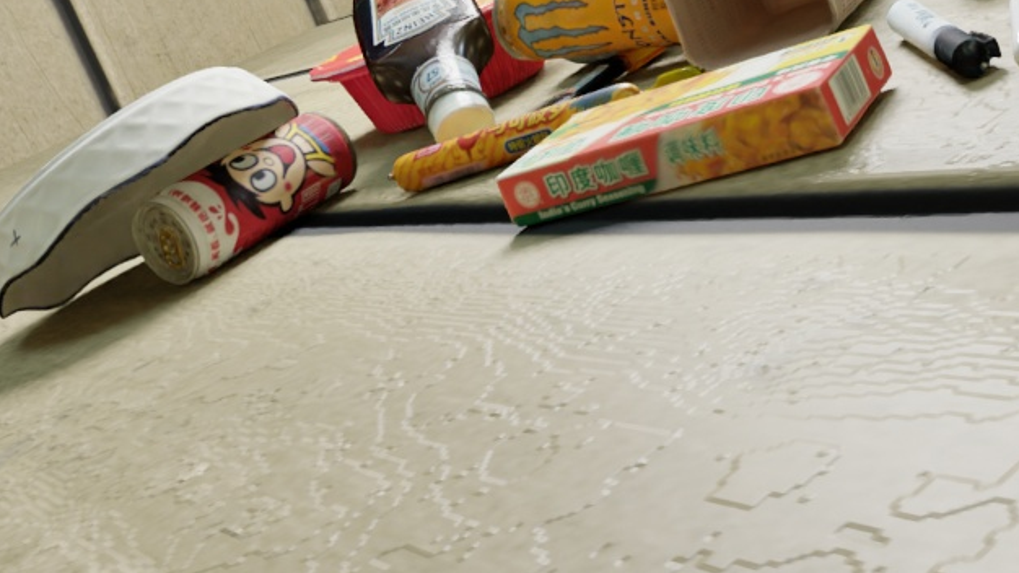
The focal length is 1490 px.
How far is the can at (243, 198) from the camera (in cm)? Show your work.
Opposite edges: (140, 256), (350, 140)
Actual size ≈ 13.9 cm
Apparent size = √((350 − 140)² + (256 − 140)²) = 240 px
Distance from the camera = focal length × actual size / apparent size = 1490 × 13.9 / 240 = 86.3 cm
